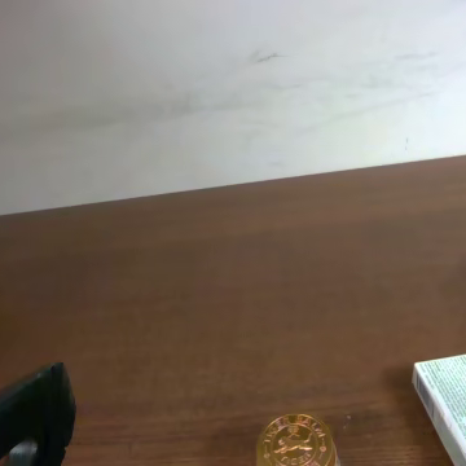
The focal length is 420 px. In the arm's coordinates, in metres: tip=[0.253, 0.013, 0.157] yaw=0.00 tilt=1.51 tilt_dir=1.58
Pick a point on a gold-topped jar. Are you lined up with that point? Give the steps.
Gold-topped jar: at (297, 444)
Where the gripper would land, going straight down: below the picture
Offset right in the picture ≈ -0.007 m
Offset up in the picture ≈ 0.061 m
Picture right, in the arm's axes = (cos(yaw), sin(yaw)) = (cos(0.00), sin(0.00)) = (1.000, 0.000)
Picture up, in the arm's axes = (-sin(yaw), cos(yaw)) = (0.000, 1.000)
Move = offset right × picture right + offset up × picture up = -0.007 × (1.000, 0.000) + 0.061 × (0.000, 1.000) = (-0.007, 0.061) m
Target = tip + move = (0.253, 0.013) + (-0.007, 0.061) = (0.246, 0.074) m
Length of the move = √((-0.007)² + 0.061²) = 0.061 m
Lined up (within 0.02 m)? 0.061 ≥ 0.02, so no
